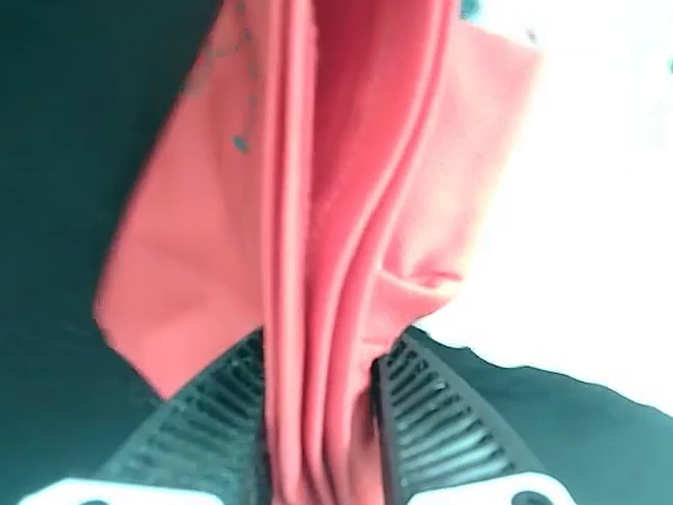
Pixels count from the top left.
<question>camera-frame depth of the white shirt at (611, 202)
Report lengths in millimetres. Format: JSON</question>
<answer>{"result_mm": 196}</answer>
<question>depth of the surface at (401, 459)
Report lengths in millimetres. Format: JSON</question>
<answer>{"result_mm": 88}</answer>
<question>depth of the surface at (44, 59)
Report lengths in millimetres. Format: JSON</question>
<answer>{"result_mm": 211}</answer>
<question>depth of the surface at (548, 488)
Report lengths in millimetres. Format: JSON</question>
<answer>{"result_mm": 76}</answer>
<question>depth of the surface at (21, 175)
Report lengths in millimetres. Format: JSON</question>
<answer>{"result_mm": 215}</answer>
